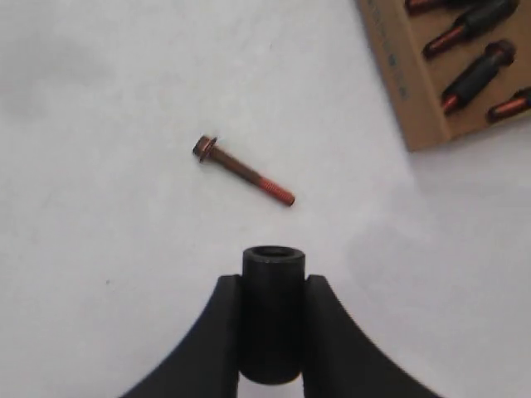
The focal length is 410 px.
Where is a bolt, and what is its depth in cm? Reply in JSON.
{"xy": [243, 172], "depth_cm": 27.1}
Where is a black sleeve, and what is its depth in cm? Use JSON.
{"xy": [273, 320], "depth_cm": 10.4}
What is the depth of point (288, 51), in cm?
28.7
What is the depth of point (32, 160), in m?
0.267
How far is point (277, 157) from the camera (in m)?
0.282
